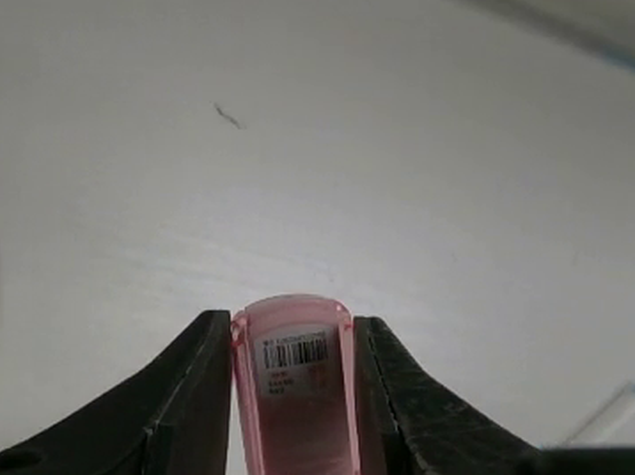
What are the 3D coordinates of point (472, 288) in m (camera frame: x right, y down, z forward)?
(0.088, 0.029, 0.395)

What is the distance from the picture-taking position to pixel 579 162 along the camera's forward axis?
1.456ft

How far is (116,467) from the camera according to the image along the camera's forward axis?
0.07 metres

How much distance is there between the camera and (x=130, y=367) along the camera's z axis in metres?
0.32

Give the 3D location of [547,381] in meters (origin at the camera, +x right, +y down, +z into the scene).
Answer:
(0.133, 0.084, 0.400)

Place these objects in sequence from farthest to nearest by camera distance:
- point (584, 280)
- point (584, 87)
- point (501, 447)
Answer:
point (584, 87), point (584, 280), point (501, 447)

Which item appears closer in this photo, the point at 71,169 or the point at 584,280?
the point at 71,169

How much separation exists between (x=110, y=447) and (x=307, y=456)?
2.67 inches

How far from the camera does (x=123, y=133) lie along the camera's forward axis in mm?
340

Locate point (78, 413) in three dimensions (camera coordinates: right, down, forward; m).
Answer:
(-0.032, 0.023, 0.092)

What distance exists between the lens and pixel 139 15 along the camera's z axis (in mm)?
355

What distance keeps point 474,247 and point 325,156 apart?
0.10 meters

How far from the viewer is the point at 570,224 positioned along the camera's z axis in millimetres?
431

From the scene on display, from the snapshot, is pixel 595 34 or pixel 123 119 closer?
pixel 123 119

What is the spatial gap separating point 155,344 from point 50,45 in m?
0.15

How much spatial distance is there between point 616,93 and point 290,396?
0.41 meters

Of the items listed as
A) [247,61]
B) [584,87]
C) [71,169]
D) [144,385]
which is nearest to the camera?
[144,385]

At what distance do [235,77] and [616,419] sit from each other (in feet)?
0.98

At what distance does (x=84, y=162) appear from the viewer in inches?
12.99

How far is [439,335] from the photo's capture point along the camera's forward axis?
1.247 feet

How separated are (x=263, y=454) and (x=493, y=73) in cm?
34.9

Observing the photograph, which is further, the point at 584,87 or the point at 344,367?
the point at 584,87

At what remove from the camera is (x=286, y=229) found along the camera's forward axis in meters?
0.36
